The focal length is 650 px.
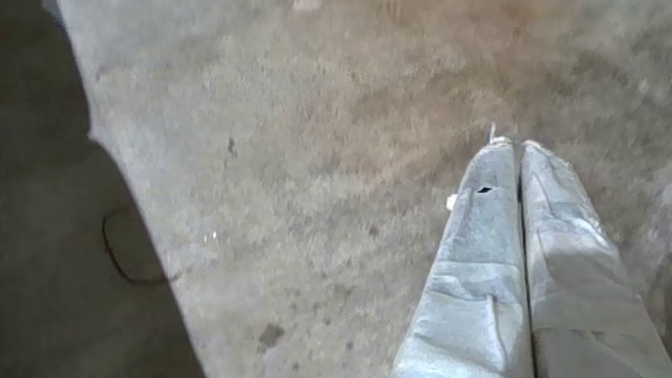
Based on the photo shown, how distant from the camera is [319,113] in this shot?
68.4 cm

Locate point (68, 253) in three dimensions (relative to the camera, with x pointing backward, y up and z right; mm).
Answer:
(-685, -63, -255)

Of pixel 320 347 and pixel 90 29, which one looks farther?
pixel 90 29

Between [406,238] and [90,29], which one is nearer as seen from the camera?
[406,238]

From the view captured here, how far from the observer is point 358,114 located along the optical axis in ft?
2.224

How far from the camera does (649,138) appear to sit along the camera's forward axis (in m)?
0.632

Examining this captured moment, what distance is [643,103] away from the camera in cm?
64.1

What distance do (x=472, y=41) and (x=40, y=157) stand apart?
17.96 inches

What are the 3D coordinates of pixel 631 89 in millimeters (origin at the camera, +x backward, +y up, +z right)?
(-646, 107, 315)

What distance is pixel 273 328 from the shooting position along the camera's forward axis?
2.109 feet

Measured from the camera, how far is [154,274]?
2.195 ft

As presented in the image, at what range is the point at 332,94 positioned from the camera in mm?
687

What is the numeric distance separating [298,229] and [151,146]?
173mm

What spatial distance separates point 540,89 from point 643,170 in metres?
0.138

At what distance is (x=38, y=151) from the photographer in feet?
2.334

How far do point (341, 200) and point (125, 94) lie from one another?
0.250 meters

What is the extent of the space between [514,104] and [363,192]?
18.2 centimetres

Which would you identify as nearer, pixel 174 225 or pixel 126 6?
pixel 174 225

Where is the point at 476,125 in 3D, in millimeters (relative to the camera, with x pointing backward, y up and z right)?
(-660, 66, 147)

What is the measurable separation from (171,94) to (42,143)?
0.445ft

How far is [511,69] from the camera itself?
66.8cm
